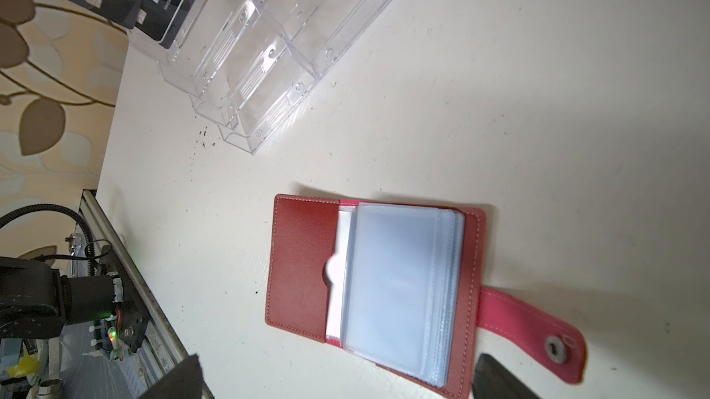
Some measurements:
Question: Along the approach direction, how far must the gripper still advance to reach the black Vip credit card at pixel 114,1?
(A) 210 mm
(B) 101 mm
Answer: A

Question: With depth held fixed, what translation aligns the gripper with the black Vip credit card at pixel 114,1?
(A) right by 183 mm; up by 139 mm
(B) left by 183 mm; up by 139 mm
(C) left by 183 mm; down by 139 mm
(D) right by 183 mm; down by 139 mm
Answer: B

